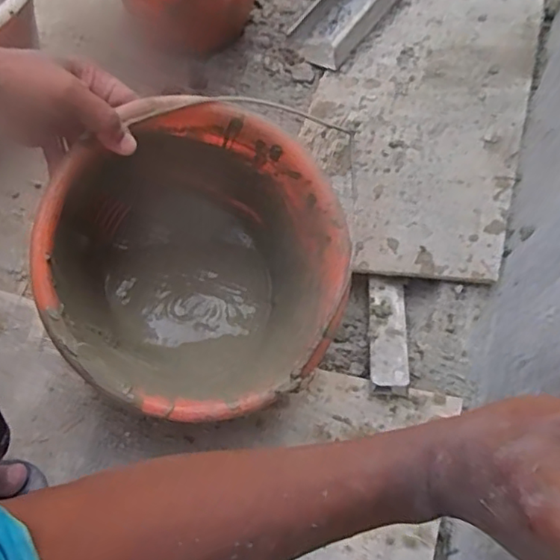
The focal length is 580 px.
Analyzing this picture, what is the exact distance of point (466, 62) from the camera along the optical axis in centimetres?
75.0

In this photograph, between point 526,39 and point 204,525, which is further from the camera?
point 526,39

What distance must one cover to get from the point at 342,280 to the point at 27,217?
420 millimetres

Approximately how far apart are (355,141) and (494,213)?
182 mm

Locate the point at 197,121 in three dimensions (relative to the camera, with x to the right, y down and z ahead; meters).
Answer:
(-0.066, -0.121, 0.467)

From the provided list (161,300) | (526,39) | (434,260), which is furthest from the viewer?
(526,39)

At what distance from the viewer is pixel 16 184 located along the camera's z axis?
0.68 metres

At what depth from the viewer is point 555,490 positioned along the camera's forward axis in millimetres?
248

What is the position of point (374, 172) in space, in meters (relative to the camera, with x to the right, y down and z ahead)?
(0.102, -0.117, 0.693)

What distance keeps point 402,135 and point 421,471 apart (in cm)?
50.0

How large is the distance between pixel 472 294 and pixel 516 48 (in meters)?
0.32

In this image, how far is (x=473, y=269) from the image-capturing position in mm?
602

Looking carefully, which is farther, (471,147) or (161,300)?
(471,147)

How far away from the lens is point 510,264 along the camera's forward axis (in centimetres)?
61.6

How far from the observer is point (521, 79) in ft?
2.33

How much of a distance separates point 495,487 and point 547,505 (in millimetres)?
22

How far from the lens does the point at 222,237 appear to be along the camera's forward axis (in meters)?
0.61

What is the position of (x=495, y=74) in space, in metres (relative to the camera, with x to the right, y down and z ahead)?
(0.236, -0.225, 0.727)

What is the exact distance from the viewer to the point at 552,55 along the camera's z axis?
2.451 feet

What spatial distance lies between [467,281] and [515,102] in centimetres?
21.9

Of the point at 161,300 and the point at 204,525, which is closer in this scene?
the point at 204,525

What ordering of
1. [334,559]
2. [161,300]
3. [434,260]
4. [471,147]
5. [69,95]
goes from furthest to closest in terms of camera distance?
1. [471,147]
2. [434,260]
3. [161,300]
4. [334,559]
5. [69,95]

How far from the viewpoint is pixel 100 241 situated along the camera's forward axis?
575 millimetres
